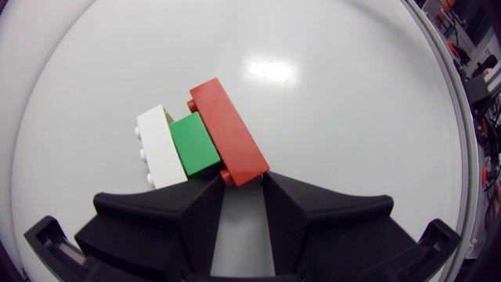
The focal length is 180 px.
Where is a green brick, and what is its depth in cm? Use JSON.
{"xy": [193, 144], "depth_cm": 9.7}
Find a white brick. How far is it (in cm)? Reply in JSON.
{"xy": [160, 146], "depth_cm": 9.5}
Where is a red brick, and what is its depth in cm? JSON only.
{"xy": [228, 131], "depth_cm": 10.0}
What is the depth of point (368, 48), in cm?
15.8
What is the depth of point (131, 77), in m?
0.153
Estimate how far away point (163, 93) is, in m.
0.143
